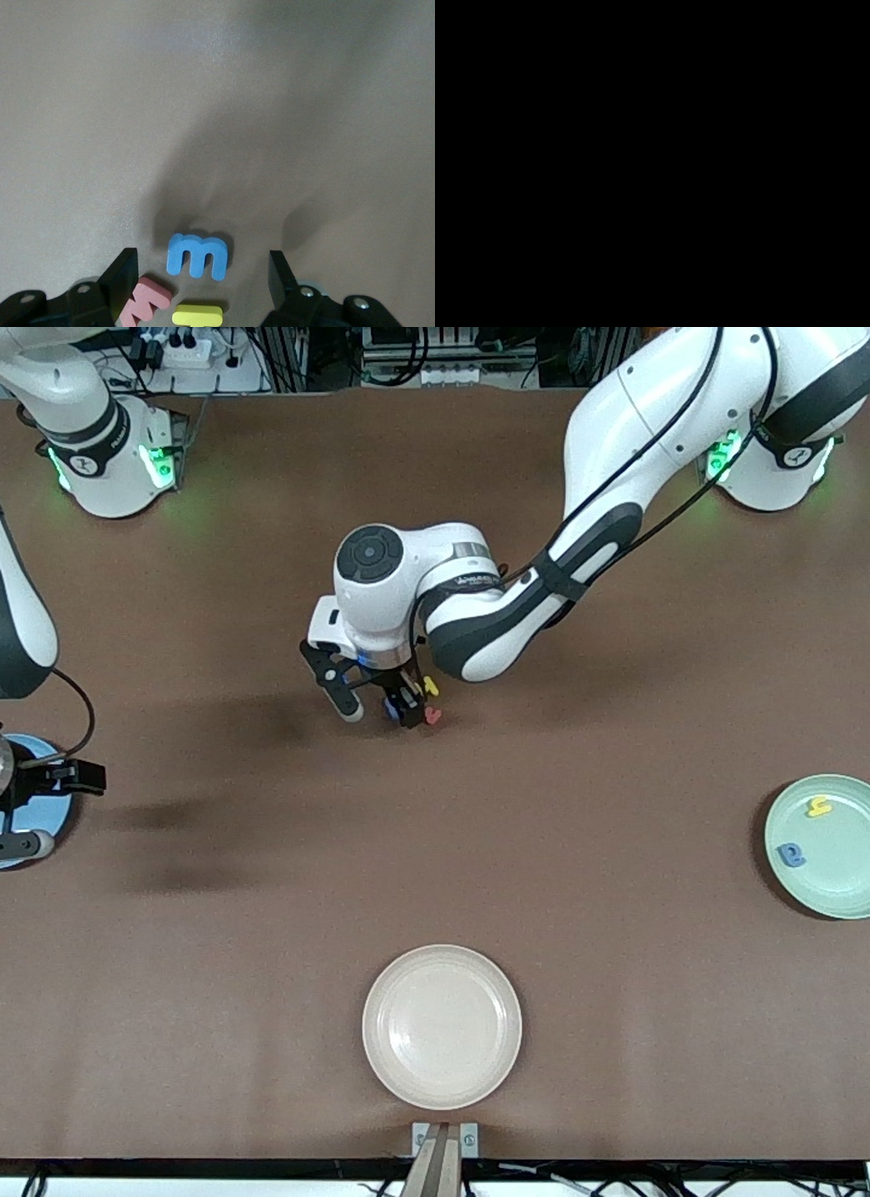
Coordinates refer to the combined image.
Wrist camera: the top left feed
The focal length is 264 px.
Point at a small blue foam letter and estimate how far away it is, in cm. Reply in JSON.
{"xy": [197, 255], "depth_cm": 15.7}
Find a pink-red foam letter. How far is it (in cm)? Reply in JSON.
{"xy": [146, 301], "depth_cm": 16.1}
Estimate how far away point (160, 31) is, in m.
0.149
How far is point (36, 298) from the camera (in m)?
0.100
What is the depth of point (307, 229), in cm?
16.1
